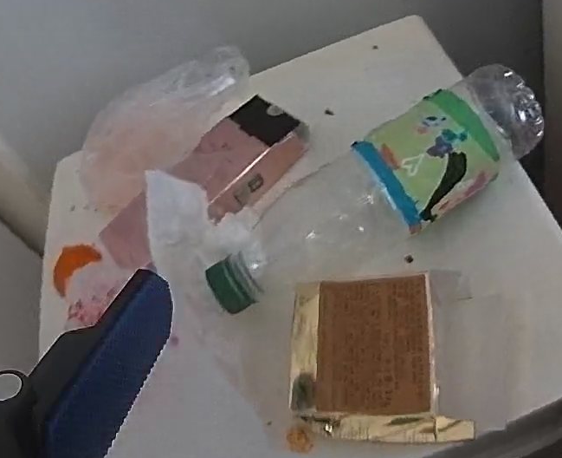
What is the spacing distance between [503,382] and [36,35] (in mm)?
473

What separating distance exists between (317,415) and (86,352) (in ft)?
0.63

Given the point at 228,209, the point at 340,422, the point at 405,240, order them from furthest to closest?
1. the point at 228,209
2. the point at 405,240
3. the point at 340,422

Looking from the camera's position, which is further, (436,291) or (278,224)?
(278,224)

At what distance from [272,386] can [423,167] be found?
153 millimetres

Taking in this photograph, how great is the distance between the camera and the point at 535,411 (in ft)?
0.79

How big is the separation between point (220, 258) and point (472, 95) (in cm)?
18.4

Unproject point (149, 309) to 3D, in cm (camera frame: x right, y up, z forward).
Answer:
(-2.7, -1.7, 10.5)

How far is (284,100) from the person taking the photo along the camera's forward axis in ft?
1.43

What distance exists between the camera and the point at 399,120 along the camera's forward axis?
0.31 m

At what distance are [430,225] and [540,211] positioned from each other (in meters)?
0.07

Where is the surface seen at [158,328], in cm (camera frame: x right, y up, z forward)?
(-2.6, -2.1, 10.8)

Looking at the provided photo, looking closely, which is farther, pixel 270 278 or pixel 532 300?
pixel 270 278

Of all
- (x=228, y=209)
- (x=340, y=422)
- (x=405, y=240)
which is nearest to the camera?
(x=340, y=422)

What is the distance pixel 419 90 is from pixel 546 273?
18.2 cm

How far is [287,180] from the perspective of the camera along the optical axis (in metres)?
0.39

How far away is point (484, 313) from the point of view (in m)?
0.28

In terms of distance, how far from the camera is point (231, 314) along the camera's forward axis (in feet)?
1.03

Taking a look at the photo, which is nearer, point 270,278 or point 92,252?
point 270,278

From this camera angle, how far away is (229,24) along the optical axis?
1.552 feet

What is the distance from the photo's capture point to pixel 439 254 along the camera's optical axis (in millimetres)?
308

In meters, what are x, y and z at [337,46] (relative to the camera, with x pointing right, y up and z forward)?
(0.048, 0.163, 0.454)

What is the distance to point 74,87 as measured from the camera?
19.50 inches
